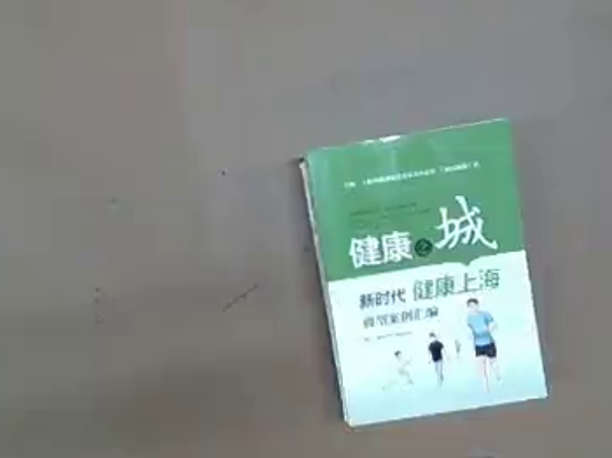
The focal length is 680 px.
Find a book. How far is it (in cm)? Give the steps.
Pixel: (417, 224)
Endpoints: (404, 136), (445, 410)
Size in pixels = √((445 - 404)² + (410 - 136)²) = 277 px
Real size ≈ 23.8 cm
Distance = focal length × real size / size in pixels = 680 × 23.8 / 277 = 58.4 cm
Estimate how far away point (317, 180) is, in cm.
57.1
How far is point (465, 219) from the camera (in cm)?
57.5
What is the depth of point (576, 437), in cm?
62.6
